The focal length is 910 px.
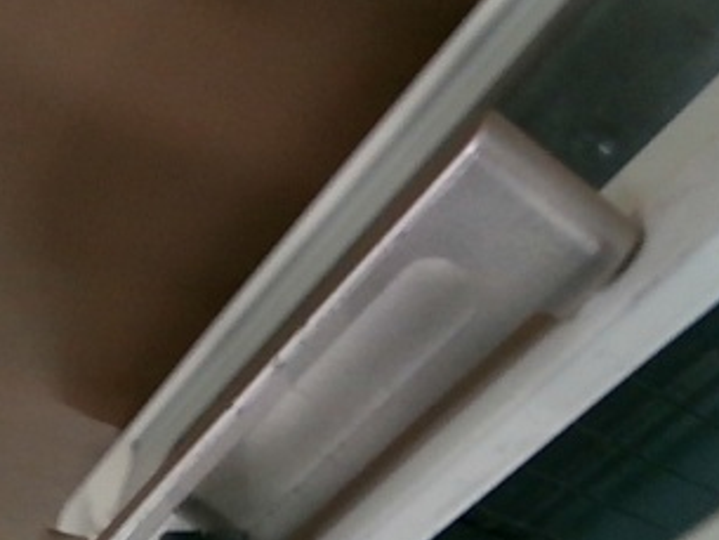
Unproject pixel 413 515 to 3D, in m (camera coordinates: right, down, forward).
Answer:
(0.011, 0.052, 0.195)

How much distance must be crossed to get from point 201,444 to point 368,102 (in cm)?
14.3

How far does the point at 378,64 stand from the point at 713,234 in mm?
159

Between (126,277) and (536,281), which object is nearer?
(536,281)

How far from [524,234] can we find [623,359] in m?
0.030

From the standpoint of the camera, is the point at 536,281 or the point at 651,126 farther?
the point at 651,126

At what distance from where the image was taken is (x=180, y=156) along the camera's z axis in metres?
0.310

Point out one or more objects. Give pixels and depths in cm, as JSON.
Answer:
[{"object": "oven door", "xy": [545, 232], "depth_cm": 17.6}]

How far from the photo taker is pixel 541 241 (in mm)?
177

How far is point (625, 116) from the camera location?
28.5 cm

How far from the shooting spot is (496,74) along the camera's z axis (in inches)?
10.39

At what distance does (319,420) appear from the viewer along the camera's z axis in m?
0.206

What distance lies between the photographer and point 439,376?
7.74 inches

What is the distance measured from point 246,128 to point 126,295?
0.282 ft

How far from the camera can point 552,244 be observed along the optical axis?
0.177 m

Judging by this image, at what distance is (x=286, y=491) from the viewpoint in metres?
0.217

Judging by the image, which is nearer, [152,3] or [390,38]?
[152,3]

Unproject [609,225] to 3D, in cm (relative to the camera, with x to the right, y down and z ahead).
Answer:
(4.7, -0.9, 17.7)
